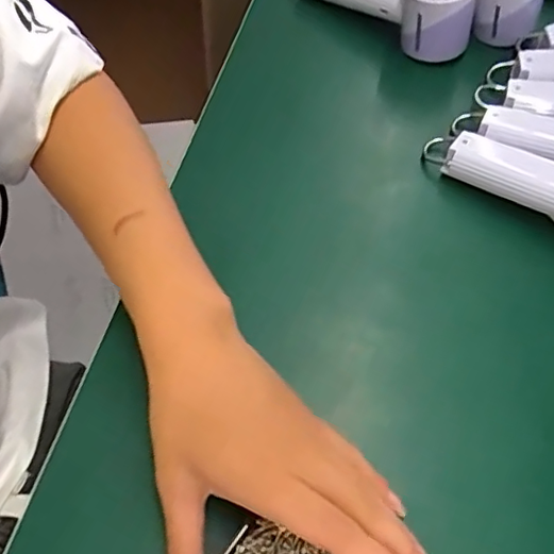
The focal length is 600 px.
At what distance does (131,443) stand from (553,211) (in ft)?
1.074

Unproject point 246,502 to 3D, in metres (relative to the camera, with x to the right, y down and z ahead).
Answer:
(-0.015, 0.110, 0.294)

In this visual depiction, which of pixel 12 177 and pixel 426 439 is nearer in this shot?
pixel 12 177

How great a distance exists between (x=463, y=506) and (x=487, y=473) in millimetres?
31

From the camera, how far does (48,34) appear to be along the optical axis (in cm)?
37.6

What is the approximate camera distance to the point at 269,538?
315mm

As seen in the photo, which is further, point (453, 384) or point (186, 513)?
point (453, 384)

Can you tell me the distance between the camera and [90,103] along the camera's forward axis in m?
0.380

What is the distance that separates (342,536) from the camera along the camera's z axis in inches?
11.04

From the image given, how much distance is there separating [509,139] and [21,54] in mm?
348

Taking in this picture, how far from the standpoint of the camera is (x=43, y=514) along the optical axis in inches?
13.05

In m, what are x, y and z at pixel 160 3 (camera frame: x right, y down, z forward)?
(-0.258, -0.607, 1.323)

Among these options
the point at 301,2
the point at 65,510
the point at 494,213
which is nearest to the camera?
the point at 65,510

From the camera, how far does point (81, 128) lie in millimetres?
372

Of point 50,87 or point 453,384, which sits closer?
point 50,87

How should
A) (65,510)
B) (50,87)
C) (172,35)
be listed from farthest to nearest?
(172,35) > (50,87) > (65,510)

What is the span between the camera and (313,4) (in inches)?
23.72

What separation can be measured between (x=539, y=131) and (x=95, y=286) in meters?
0.784

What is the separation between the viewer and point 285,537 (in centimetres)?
31.6

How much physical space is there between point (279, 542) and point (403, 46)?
44.0cm

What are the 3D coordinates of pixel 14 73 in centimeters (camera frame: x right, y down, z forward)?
(-14.9, -11.6, 34.2)

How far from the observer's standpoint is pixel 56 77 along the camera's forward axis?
1.242ft

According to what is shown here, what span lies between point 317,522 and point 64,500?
14.5 cm
